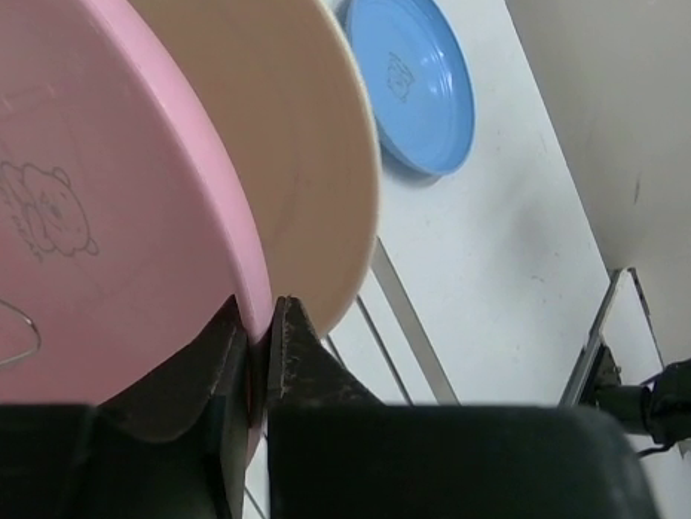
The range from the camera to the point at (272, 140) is 0.195 metres.
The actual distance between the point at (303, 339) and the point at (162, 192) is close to 0.058 metres.
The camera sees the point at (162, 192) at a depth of 0.140 metres.
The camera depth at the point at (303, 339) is 0.109 metres.
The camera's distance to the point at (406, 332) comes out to 0.521 metres.
